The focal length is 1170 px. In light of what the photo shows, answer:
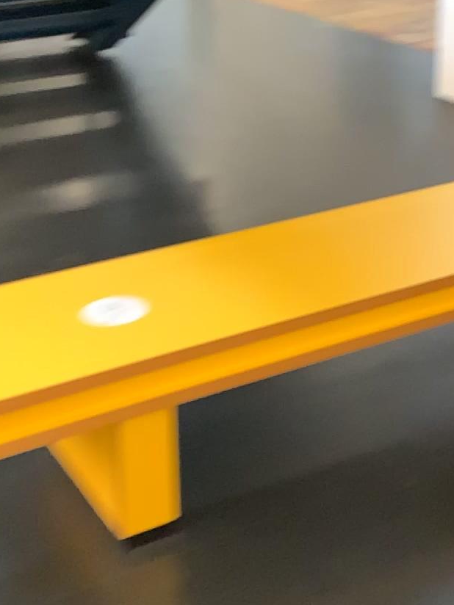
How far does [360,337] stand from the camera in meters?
2.62

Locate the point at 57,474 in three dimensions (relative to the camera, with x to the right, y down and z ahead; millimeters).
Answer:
(-397, 398, 2824)

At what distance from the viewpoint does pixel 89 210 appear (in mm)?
4412

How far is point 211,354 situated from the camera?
2.49m

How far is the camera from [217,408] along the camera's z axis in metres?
2.97

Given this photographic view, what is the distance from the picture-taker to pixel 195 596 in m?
2.44

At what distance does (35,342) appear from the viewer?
2452 millimetres

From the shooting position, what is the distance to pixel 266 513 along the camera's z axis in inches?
106

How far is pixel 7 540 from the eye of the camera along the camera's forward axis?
2.61m

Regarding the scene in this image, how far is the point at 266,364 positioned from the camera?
101 inches
